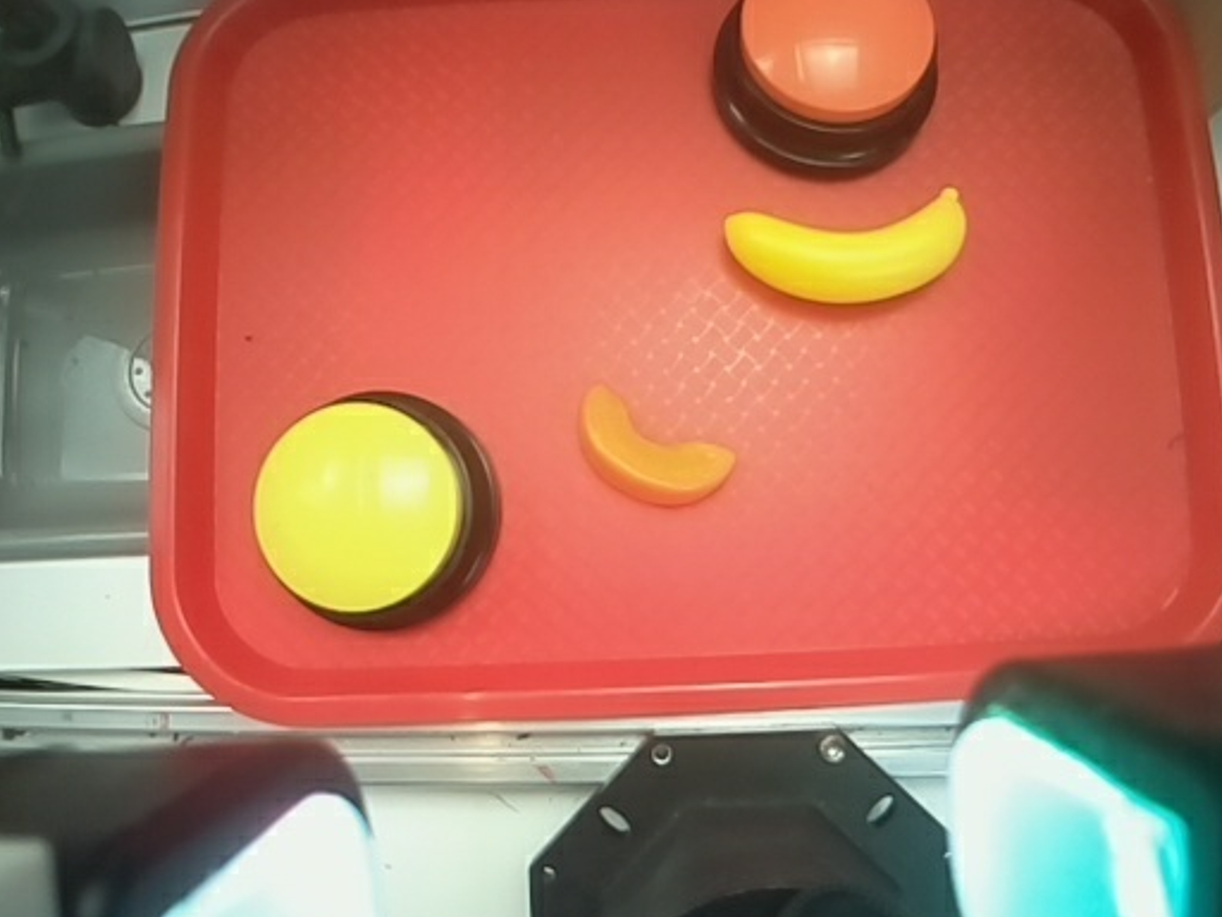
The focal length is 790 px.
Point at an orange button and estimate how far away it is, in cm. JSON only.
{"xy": [829, 51], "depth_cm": 27.2}
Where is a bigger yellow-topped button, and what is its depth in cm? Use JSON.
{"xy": [366, 509], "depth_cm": 25.5}
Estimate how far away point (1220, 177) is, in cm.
31.0
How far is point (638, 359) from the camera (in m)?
0.295
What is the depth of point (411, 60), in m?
0.304
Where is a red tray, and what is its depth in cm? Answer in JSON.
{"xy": [433, 182], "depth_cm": 30.0}
